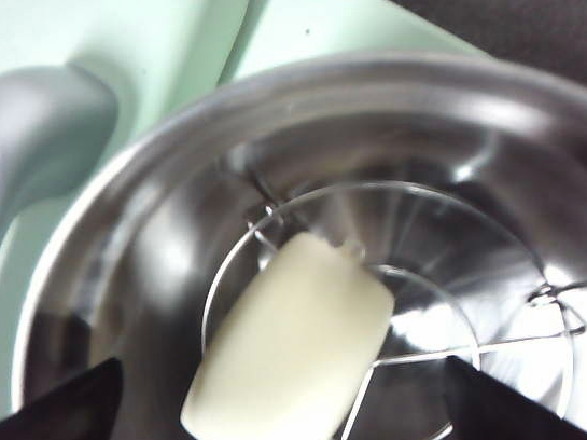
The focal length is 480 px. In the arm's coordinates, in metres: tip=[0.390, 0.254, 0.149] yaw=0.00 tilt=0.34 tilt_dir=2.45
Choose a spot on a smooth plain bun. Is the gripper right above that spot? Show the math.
Smooth plain bun: at (289, 355)
Going straight down, the gripper lands at: (286, 372)
Gap right in the picture ≈ 0.003 m
Gap up in the picture ≈ 0.009 m
Picture right, in the arm's axes = (cos(yaw), sin(yaw)) = (cos(0.00), sin(0.00)) = (1.000, 0.000)
Picture up, in the arm's axes = (-sin(yaw), cos(yaw)) = (0.000, 1.000)
Move = gap right × picture right + gap up × picture up = 0.003 × (1.000, 0.000) + 0.009 × (0.000, 1.000) = (0.003, 0.009) m
Target = tip + move = (0.390, 0.254) + (0.003, 0.009) = (0.393, 0.263) m
Length of the move = √(0.003² + 0.009²) = 0.009 m
Lined up (within 0.02 m)? 0.009 < 0.02, so yes
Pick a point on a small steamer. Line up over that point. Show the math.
Small steamer: at (381, 90)
Going straight down, the gripper lands at: (286, 372)
Gap right in the picture ≈ 0.021 m
Gap up in the picture ≈ 0.067 m
Picture right, in the arm's axes = (cos(yaw), sin(yaw)) = (cos(0.00), sin(0.00)) = (1.000, 0.000)
Picture up, in the arm's axes = (-sin(yaw), cos(yaw)) = (0.000, 1.000)
Move = gap right × picture right + gap up × picture up = 0.021 × (1.000, 0.000) + 0.067 × (0.000, 1.000) = (0.021, 0.067) m
Target = tip + move = (0.390, 0.254) + (0.021, 0.067) = (0.411, 0.321) m
Length of the move = √(0.021² + 0.067²) = 0.070 m
Already lined up (within 0.02 m)? 0.070 ≥ 0.02, so no
